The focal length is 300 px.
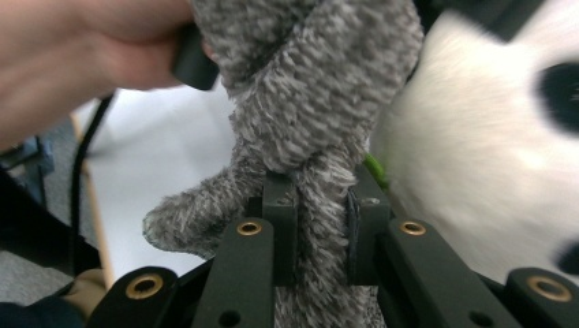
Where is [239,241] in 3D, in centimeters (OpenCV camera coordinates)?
(-1.1, 1.7, 6.5)

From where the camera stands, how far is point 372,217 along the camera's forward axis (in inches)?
2.82

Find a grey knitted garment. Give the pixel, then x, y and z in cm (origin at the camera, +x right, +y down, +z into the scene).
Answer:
(321, 103), at (0.8, -1.5, 7.3)

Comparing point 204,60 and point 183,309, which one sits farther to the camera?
point 204,60

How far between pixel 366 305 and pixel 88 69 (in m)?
0.169

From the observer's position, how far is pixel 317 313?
78mm

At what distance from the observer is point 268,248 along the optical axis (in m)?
0.062

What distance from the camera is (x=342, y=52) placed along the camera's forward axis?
0.223ft

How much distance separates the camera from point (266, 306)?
4.9 centimetres

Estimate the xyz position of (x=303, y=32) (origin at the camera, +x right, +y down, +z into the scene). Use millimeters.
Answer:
(4, -31, 70)

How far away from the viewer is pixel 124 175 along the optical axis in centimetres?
27.2

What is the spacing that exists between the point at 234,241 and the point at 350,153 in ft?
0.131

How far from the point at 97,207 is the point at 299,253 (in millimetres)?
250

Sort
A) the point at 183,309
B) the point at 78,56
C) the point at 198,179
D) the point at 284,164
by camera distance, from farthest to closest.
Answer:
the point at 198,179, the point at 78,56, the point at 284,164, the point at 183,309

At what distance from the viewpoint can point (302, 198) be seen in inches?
3.16

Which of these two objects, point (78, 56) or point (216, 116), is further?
point (216, 116)

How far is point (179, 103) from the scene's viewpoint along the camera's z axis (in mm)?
306
